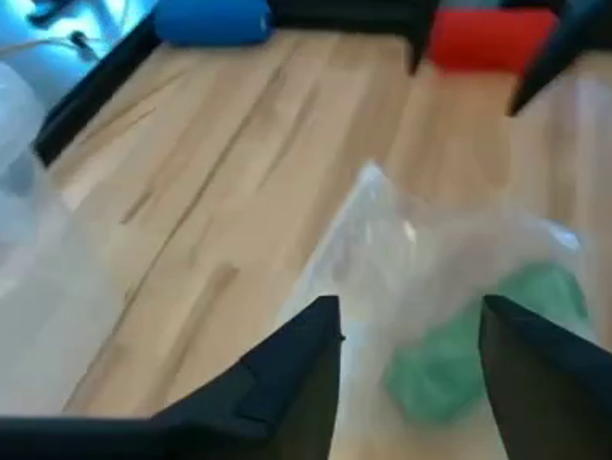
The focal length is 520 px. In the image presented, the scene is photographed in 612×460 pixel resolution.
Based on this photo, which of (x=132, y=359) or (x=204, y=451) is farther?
(x=132, y=359)

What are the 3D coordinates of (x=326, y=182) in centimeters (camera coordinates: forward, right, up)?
(37.9, 1.6, 3.4)

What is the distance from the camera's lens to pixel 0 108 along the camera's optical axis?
8.56 inches

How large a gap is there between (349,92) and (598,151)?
20.3 centimetres

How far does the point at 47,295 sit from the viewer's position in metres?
0.35

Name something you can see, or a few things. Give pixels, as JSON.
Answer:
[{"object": "green wad", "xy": [535, 298]}]

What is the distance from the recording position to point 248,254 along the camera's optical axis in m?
0.35

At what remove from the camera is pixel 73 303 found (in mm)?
342

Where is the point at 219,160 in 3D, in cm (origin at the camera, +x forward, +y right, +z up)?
(41.3, -6.7, 5.5)

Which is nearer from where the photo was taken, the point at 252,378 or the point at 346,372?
the point at 252,378

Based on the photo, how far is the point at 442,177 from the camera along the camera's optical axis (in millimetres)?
364

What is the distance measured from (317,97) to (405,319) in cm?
22.9

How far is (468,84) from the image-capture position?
429 millimetres

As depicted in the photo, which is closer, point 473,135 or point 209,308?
point 209,308

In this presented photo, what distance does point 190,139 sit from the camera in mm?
435

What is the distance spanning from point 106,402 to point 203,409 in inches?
10.28

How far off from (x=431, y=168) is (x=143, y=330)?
0.728 feet

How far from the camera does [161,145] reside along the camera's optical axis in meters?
0.44
